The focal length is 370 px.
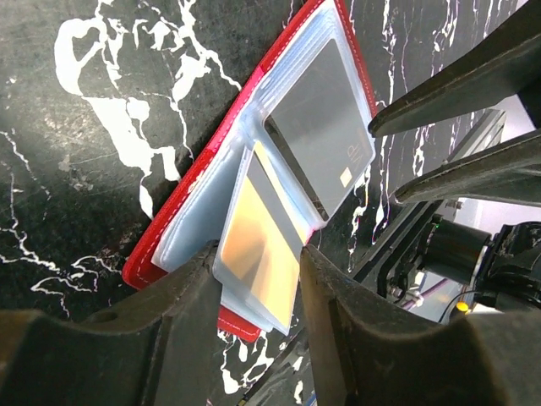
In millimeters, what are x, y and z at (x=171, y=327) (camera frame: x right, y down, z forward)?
(-19, 24, 71)

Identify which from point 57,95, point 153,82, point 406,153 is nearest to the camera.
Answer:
point 57,95

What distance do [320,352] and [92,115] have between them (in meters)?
0.10

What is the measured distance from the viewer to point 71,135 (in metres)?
0.11

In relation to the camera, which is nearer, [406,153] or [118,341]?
[118,341]

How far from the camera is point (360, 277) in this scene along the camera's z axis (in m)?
0.32

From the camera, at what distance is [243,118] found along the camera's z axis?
151 mm

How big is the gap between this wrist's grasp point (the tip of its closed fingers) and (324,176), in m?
0.07

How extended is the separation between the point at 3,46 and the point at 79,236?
0.188ft

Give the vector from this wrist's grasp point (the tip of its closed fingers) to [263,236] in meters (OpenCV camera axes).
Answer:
(0.001, -0.005, 0.011)

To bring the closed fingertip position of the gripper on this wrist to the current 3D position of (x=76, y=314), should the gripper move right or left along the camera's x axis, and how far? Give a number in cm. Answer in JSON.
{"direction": "left", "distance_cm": 6.3}

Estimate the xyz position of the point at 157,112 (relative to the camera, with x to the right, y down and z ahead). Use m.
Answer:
(-0.039, -0.031, 0.126)

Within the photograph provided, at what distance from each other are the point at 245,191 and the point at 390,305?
0.08 meters

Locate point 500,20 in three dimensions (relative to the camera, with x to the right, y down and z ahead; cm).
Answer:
(26.5, -20.9, 42.0)

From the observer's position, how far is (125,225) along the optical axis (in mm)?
129

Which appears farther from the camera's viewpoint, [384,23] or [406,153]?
[406,153]

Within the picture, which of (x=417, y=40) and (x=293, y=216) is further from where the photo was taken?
(x=417, y=40)

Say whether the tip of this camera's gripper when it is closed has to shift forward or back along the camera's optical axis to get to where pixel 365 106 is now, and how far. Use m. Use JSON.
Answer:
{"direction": "forward", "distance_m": 0.067}

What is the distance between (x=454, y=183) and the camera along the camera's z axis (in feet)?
0.42

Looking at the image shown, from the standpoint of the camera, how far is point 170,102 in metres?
0.13

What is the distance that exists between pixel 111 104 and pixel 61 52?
0.02m

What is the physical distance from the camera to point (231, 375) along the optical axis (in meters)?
0.21

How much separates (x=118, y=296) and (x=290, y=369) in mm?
179

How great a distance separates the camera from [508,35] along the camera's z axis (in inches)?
4.77

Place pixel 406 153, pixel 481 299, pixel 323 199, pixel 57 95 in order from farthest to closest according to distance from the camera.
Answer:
pixel 481 299
pixel 406 153
pixel 323 199
pixel 57 95

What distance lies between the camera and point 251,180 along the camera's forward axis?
0.15 m

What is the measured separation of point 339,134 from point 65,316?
0.501ft
